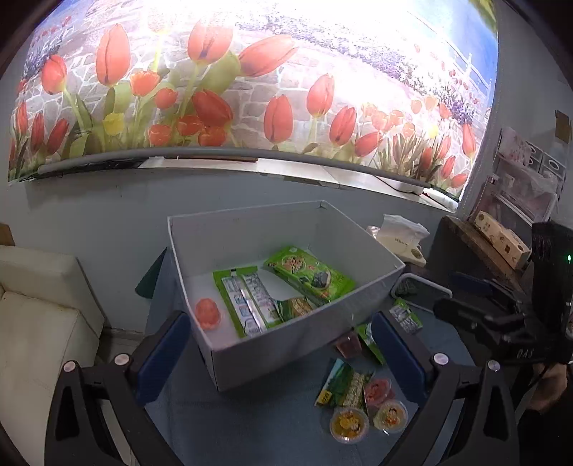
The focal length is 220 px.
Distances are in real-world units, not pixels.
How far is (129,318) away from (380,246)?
85.0 cm

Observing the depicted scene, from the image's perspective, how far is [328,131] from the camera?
0.418 m

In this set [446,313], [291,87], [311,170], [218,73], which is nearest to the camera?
[446,313]

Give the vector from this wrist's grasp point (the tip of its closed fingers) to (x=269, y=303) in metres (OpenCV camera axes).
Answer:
(-0.021, 0.048, 0.192)

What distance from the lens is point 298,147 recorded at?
426 millimetres

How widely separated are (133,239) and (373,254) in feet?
1.817

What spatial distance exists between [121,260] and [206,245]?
0.383m

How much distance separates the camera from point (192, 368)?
22.7 cm

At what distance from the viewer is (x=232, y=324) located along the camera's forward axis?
0.951 feet

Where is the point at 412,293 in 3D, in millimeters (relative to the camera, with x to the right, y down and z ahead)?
(279, 99, 415)

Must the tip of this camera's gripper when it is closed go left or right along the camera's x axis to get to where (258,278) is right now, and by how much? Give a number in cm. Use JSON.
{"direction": "left", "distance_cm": 4.2}

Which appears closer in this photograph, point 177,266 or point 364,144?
point 177,266

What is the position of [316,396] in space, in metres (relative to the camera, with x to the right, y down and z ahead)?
(0.041, 0.186, 0.230)

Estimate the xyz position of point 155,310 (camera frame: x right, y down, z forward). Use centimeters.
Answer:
(-19.5, 9.4, 28.6)

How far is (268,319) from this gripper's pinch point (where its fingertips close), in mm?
182

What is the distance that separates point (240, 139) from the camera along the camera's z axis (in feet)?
1.261

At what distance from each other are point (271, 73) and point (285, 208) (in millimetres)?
263

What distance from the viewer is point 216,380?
0.185 metres

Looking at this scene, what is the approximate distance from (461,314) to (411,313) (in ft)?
0.929

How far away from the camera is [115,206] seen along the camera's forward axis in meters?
0.414

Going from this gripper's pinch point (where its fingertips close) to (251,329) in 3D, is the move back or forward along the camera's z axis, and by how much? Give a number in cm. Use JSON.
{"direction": "forward", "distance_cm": 14.7}

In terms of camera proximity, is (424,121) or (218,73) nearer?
(218,73)

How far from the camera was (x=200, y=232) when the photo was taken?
0.310 meters

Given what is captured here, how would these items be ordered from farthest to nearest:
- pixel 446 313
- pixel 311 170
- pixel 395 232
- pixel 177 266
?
1. pixel 311 170
2. pixel 395 232
3. pixel 177 266
4. pixel 446 313

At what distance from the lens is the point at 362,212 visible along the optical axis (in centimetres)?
57.2

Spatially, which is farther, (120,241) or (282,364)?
(120,241)

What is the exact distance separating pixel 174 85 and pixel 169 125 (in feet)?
0.267
